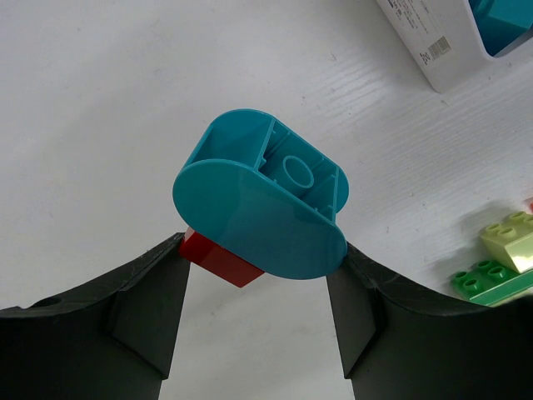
Question: Does the rounded teal plastic brick located at (266, 200) measure less than 30 millimetres in width?
Answer: no

Question: Hey, how would you shift the little red block located at (221, 260) so it ends up where the rounded teal plastic brick located at (266, 200) is? Use the camera's left/right, up/down and forward/back. Give it in mm. Count right and down and forward as positive.
Answer: +18, -23, -30

